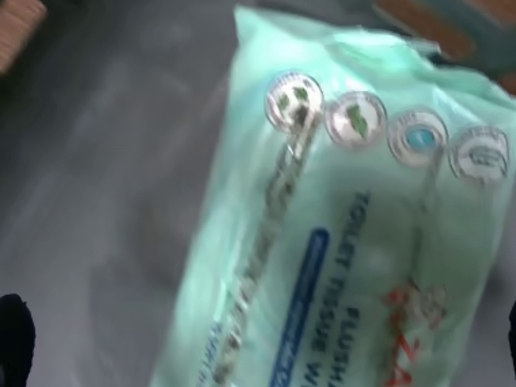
Input: Up or down in the image to point at the pale green pack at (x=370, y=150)?
Output: up
Input: Still short of the pale green pack after the jaws advance 6 centimetres straight ahead? True or false?
Output: false
Input: Left or right: which way must the jaws travel to line up with the pale green pack?
Output: right
